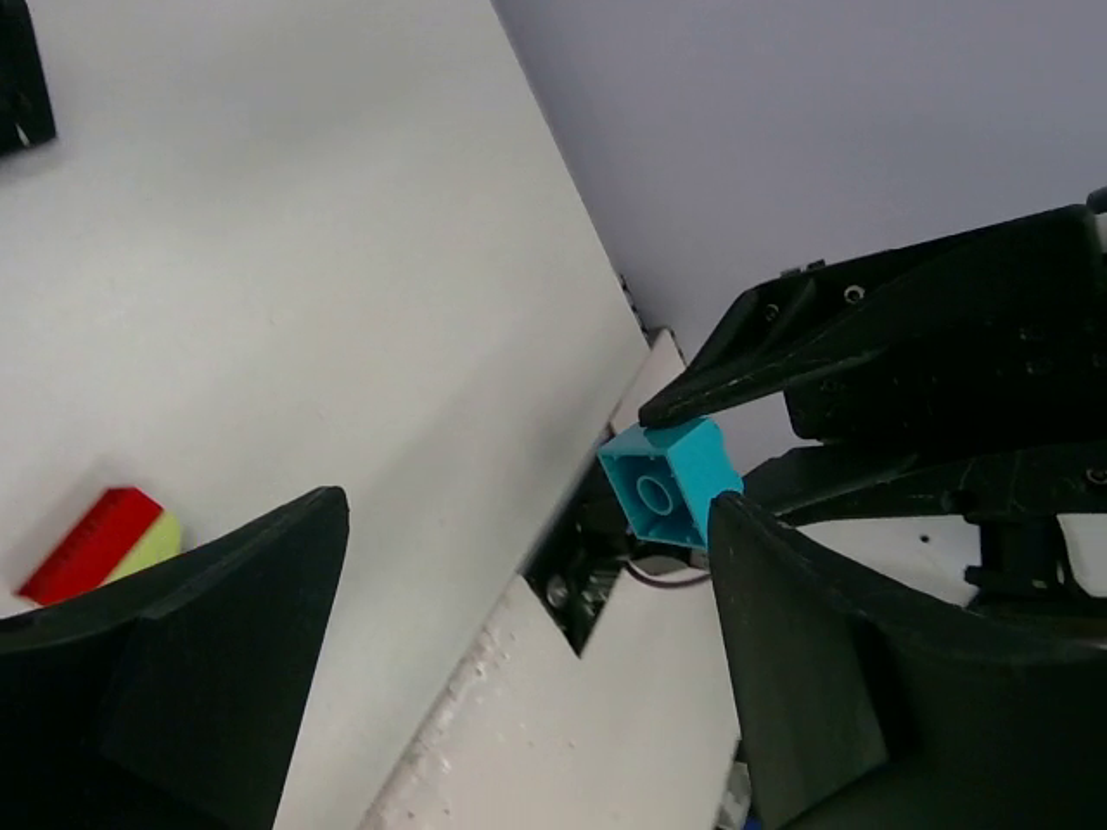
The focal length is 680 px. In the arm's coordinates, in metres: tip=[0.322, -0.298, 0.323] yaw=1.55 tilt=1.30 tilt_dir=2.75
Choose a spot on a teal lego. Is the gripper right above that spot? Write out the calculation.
Teal lego: pixel (666, 474)
Going straight down, the gripper lands at: (84, 542)
Gap right in the image: about 0.056 m
Gap up in the image: about 0.012 m
Image right, in the arm's axes = (cos(yaw), sin(yaw)) = (cos(1.55), sin(1.55)) = (0.021, 1.000)
Image up, in the arm's axes = (-sin(yaw), cos(yaw)) = (-1.000, 0.021)
Move = gap right * image right + gap up * image up = 0.056 * (0.021, 1.000) + 0.012 * (-1.000, 0.021) = (-0.011, 0.056) m
New position = tip + move = (0.322, -0.298) + (-0.011, 0.056) = (0.311, -0.242) m
Length of the move = sqrt((-0.011)^2 + 0.056^2) = 0.057 m
Lined up (within 0.02 m)? 0.057 >= 0.02, so no
